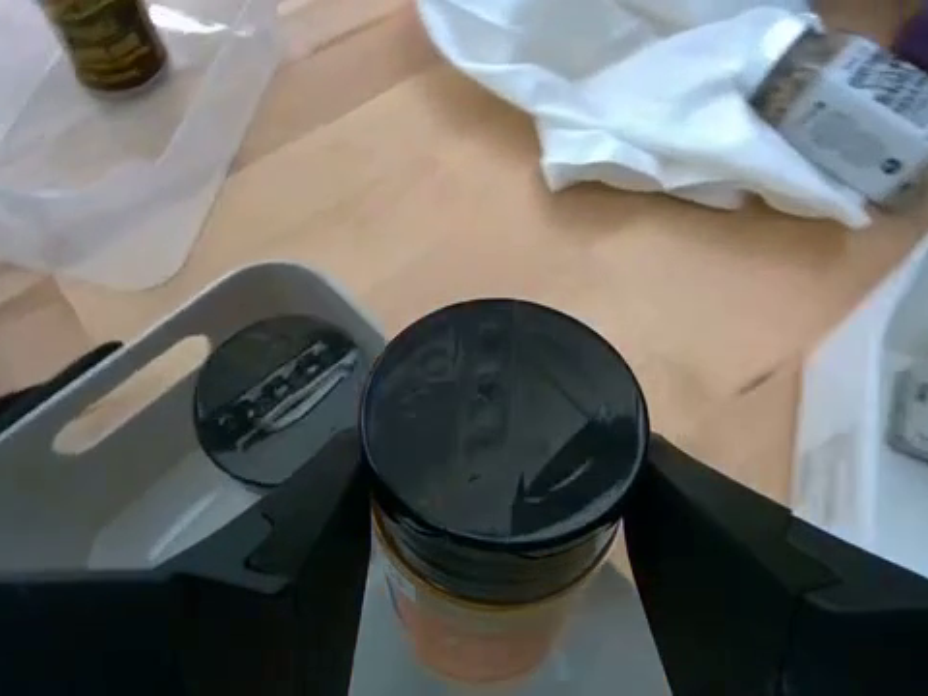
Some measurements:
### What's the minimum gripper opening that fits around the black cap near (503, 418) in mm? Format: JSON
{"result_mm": 42}

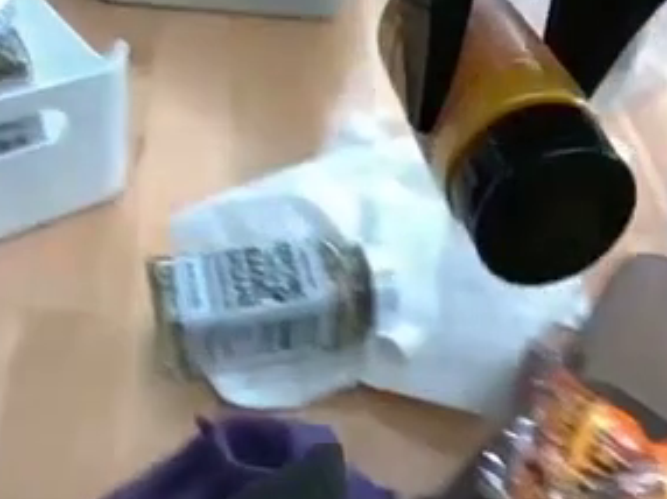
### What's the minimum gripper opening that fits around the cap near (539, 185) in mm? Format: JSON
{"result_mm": 43}

